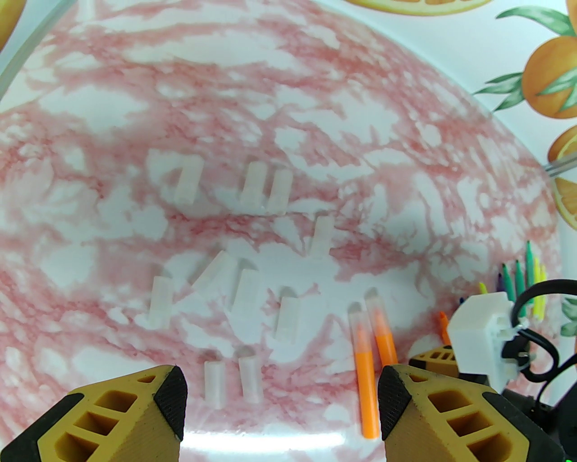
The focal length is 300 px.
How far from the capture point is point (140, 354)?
188 mm

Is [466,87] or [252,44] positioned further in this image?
[466,87]

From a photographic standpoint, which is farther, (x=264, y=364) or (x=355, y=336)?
(x=355, y=336)

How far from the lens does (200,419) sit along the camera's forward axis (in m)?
0.19

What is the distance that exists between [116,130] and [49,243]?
10.6 cm

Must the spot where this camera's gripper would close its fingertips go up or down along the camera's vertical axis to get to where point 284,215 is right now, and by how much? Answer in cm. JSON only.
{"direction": "up", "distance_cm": 6.0}

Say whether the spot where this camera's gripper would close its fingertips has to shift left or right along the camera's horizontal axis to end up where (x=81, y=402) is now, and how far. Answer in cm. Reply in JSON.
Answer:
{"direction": "left", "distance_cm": 4.8}

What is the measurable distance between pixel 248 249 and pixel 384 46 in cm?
36.7

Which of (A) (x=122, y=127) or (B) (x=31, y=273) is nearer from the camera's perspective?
(B) (x=31, y=273)

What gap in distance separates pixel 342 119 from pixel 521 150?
21.49 inches

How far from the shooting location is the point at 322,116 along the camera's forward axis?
29.0cm

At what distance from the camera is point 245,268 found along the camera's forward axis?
0.23 m

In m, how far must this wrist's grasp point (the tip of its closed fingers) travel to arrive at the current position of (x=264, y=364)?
0.14

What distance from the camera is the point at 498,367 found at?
133 millimetres

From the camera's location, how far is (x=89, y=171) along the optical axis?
199 mm

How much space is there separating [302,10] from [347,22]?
0.07m

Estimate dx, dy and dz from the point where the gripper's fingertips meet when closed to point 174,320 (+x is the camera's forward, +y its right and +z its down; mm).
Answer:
(111, -71, 17)

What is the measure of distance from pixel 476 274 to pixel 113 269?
1.318 ft

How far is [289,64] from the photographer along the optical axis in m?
0.29

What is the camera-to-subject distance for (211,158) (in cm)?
23.8

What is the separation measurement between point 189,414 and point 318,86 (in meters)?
0.33

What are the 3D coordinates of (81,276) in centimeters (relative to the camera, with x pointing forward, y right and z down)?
(18.3, -14.4, 3.2)

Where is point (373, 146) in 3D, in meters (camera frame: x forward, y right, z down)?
(0.306, 0.099, -0.092)

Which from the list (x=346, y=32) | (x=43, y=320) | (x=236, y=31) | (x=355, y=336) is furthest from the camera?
(x=346, y=32)

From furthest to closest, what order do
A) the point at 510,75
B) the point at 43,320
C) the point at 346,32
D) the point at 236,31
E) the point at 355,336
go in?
the point at 510,75 → the point at 346,32 → the point at 236,31 → the point at 355,336 → the point at 43,320

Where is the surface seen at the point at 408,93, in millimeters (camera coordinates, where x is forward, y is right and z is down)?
(357, 174, -190)

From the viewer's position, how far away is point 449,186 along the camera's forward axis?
1.131 ft
